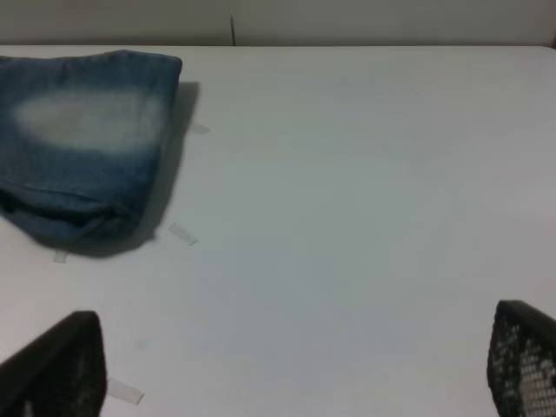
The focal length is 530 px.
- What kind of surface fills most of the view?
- It is a plain, pale, flat tabletop with a few small strips that look like tape on it.
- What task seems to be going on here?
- It looks like a robot or hand-held gripper is handling or folding a piece of denim clothing, though it isn't touching it at this moment.
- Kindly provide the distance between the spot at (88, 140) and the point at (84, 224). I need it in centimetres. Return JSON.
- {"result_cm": 10.2}
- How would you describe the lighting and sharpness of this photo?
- The light is soft and a little dim, and the picture is slightly soft but clear enough to make things out.
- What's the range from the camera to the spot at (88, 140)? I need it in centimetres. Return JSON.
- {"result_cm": 50.3}
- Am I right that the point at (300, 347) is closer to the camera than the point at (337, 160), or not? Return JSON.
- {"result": true}
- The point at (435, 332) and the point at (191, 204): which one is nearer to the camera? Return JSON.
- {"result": "point at (435, 332)"}
